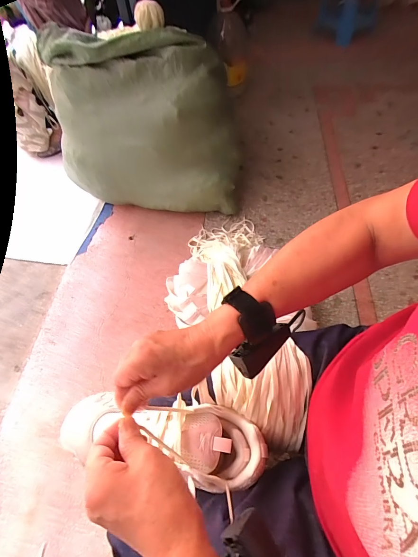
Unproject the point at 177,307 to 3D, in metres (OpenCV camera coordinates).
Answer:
(-0.093, 0.084, 0.848)

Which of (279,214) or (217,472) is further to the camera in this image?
(279,214)

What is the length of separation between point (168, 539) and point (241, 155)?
4.352 ft

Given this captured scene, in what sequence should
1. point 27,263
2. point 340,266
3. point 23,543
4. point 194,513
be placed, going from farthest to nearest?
1. point 27,263
2. point 23,543
3. point 340,266
4. point 194,513

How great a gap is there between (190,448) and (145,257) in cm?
82.2

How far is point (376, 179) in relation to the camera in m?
1.293

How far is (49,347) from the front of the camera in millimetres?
936

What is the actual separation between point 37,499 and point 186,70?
126.8 cm

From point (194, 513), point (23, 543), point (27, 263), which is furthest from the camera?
point (27, 263)

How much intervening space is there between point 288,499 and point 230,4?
187.0 centimetres

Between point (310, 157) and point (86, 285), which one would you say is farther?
point (310, 157)

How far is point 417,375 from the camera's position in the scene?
158 millimetres

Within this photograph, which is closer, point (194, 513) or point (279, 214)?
point (194, 513)

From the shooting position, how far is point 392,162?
1326 millimetres

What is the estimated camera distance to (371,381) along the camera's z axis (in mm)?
221

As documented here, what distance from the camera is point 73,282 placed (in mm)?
1075

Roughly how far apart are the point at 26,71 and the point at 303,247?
1622mm

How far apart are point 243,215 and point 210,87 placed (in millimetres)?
472

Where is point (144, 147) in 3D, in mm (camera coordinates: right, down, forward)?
(-215, -436, 969)

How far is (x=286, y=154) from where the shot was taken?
4.589ft

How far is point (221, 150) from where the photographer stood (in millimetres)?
1063

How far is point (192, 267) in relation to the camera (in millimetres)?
843

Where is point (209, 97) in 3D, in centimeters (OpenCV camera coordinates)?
(0.2, -56.1, 90.0)
